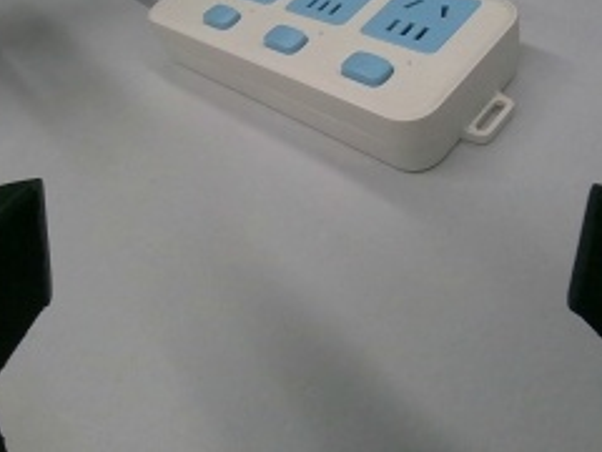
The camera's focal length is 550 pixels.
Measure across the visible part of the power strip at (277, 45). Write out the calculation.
Actual size ≈ 16.3 cm
Opposite edges: (152, 18), (505, 95)
Size in pixels = √((505 - 152)² + (95 - 18)²) = 361 px
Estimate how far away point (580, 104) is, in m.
0.195
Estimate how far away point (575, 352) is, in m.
0.144
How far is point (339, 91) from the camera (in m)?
0.195
